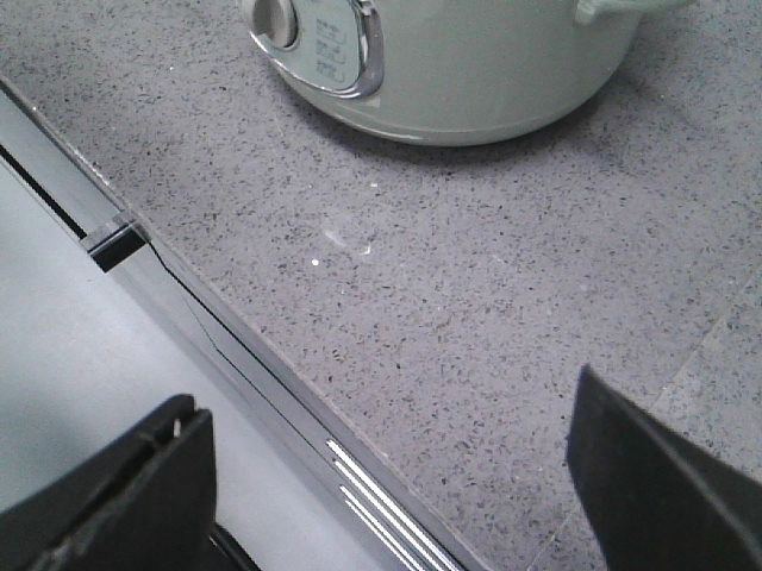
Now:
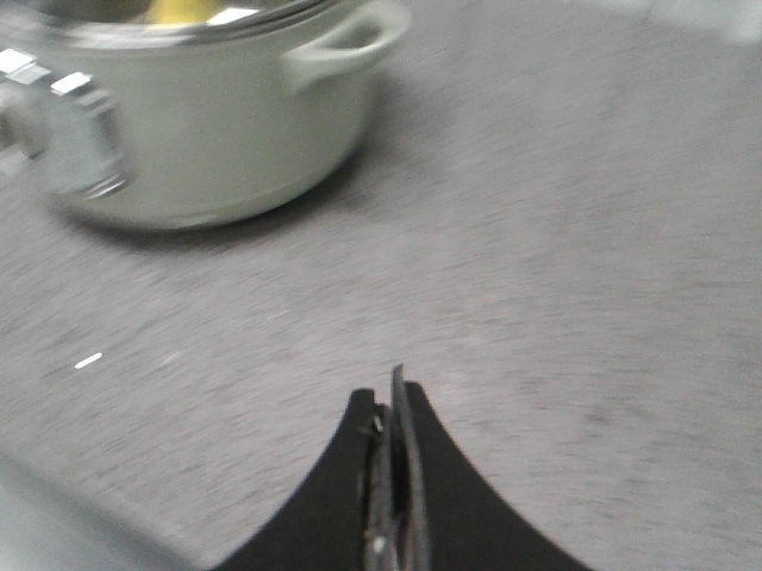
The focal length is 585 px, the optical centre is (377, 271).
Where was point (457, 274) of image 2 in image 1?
[707, 258]
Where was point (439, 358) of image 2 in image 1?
[672, 353]
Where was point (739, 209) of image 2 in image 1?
out of view
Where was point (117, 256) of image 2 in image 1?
[345, 156]
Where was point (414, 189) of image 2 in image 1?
[670, 142]
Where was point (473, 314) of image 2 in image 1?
[718, 311]
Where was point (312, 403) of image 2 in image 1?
[528, 367]
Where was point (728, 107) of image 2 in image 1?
out of view
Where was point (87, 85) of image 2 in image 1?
out of view
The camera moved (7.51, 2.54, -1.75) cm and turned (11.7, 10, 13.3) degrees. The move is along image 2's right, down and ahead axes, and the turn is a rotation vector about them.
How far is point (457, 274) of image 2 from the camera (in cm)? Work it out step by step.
Same point in image 1: (707, 258)
Lens distortion: small
Without the rotation = (707, 258) rotated by (-11.7, -10, -13.3) degrees = (587, 315)
Disparity in x = 587 - 457 = 130 px
Pixels from centre = 587 - 377 = 210 px
Depth = (focal length × move right - pixels from centre × move ahead) / disparity = (585 × 7.51 - 210 × (-1.75)) / 130 = (4393.35 - (-367.5)) / 130 = 4760.85 / 130 = 36.6 cm
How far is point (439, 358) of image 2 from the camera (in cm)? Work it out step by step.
Same point in image 1: (672, 353)
Lens distortion: small
Without the rotation = (672, 353) rotated by (-11.7, -10, -13.3) degrees = (586, 411)
Disparity in x = 586 - 439 = 147 px
Pixels from centre = 586 - 377 = 209 px
Depth = (focal length × move right - pixels from centre × move ahead) / disparity = (585 × 7.51 - 209 × (-1.75)) / 147 = (4393.35 - (-365.75)) / 147 = 4759.1 / 147 = 32.4 cm
